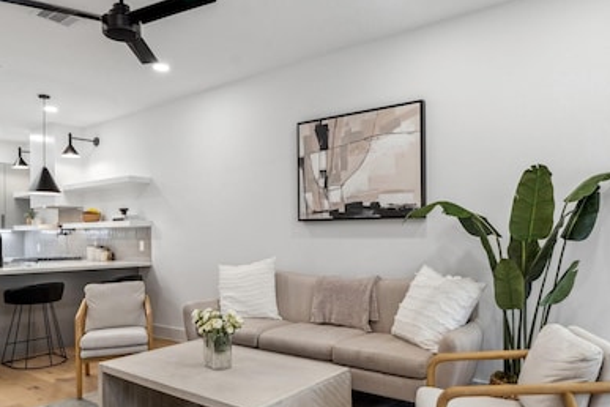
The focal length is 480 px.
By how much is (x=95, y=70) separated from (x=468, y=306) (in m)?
3.97

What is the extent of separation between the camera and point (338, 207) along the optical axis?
13.8 feet

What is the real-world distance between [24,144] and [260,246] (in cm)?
530

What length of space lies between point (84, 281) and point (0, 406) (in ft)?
7.25

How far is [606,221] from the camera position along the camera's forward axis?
3052mm

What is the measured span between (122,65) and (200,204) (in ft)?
5.30

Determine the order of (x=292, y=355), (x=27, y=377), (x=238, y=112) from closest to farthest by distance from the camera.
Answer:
(x=292, y=355) < (x=27, y=377) < (x=238, y=112)

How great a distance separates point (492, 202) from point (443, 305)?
2.91 ft

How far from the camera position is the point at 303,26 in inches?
152

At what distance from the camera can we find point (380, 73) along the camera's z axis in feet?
13.4

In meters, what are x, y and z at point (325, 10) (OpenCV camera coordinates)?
(0.15, -1.40, 3.62)

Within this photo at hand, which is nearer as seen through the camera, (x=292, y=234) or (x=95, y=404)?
(x=95, y=404)

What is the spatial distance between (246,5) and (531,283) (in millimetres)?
2750

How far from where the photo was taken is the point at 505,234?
3415 mm

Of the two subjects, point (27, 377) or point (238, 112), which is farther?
point (238, 112)

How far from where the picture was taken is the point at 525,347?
3201 mm

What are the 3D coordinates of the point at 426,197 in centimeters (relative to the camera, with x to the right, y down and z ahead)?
(95, -3, 376)

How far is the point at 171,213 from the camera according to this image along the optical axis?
567cm

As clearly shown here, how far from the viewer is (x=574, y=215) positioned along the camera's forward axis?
2.90 m

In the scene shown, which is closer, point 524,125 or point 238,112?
point 524,125

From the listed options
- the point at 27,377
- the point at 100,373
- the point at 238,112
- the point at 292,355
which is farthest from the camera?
the point at 238,112

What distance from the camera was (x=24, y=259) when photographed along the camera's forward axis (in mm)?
7268

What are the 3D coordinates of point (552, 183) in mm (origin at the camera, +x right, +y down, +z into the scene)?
(1552, -115, 3018)
